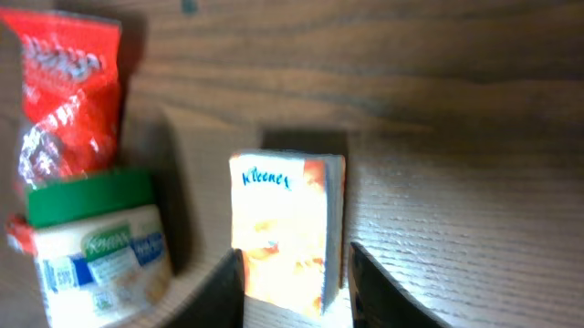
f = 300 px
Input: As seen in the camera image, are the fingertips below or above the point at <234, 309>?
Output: above
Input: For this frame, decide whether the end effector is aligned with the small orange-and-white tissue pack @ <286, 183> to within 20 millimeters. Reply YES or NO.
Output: YES
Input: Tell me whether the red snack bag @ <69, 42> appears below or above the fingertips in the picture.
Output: above
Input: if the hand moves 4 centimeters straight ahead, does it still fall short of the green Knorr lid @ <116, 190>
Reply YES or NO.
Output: YES
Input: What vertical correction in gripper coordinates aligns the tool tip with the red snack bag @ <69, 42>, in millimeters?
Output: up 63 millimeters
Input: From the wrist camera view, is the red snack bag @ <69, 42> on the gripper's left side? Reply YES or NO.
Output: YES
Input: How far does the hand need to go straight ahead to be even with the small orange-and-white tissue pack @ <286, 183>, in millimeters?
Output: roughly 41 millimeters
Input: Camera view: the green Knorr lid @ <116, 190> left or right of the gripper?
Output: left
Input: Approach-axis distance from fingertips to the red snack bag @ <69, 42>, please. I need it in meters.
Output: roughly 0.140 meters
